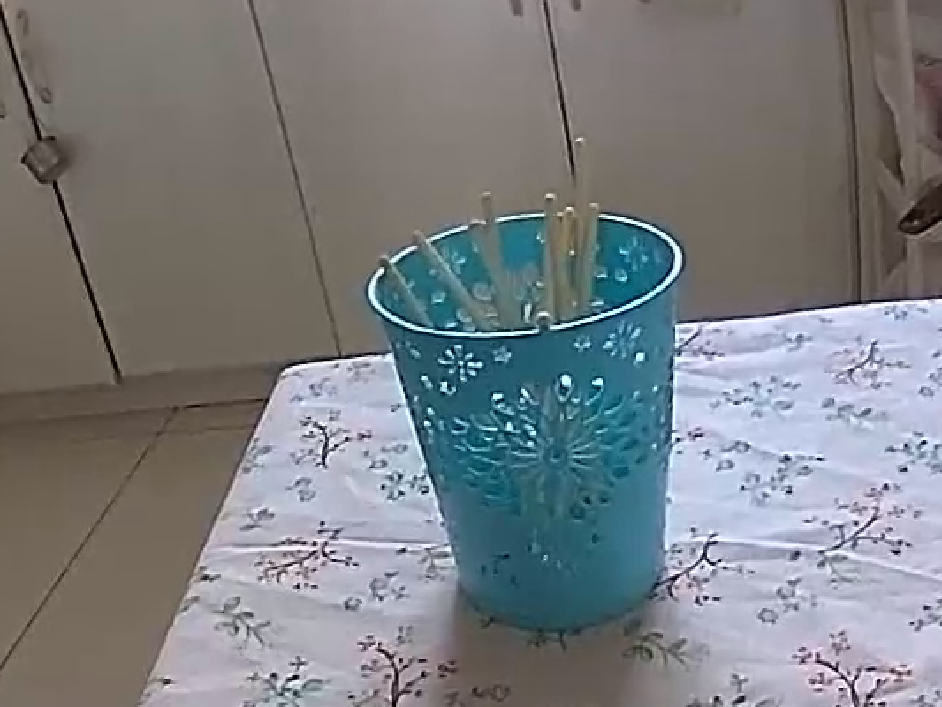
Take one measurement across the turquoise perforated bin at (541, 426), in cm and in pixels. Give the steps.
Real size ≈ 10.9 cm
Edge pixels: (422, 452), (673, 408)
Apparent size = sqrt((673 - 422)^2 + (452 - 408)^2) = 255 px
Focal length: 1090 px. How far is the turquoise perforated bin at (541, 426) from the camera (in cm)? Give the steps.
Depth = focal length * real size / apparent size = 1090 * 10.9 / 255 = 46.6 cm
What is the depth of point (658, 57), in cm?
121.3
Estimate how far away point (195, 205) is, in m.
1.50
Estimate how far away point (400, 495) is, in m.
0.61
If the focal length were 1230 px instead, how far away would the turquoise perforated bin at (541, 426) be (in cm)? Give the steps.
Depth = focal length * real size / apparent size = 1230 * 10.9 / 255 = 52.6 cm
